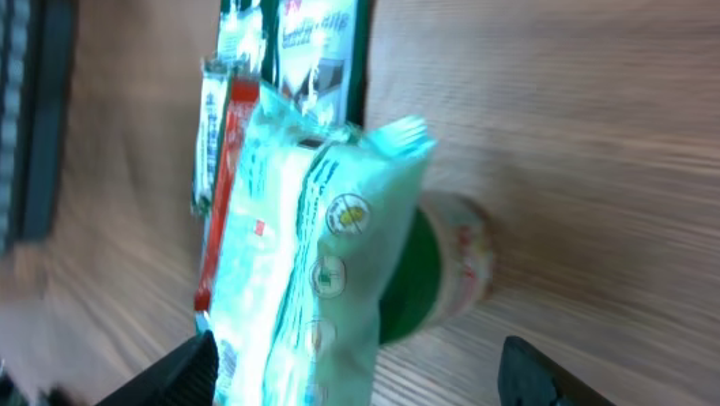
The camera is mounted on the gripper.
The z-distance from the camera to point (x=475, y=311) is 221 millimetres.
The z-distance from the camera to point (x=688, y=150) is 171 millimetres.
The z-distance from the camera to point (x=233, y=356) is 153 millimetres.
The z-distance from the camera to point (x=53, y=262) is 544 millimetres.
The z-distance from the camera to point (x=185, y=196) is 374 millimetres.
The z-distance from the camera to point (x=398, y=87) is 250 millimetres.
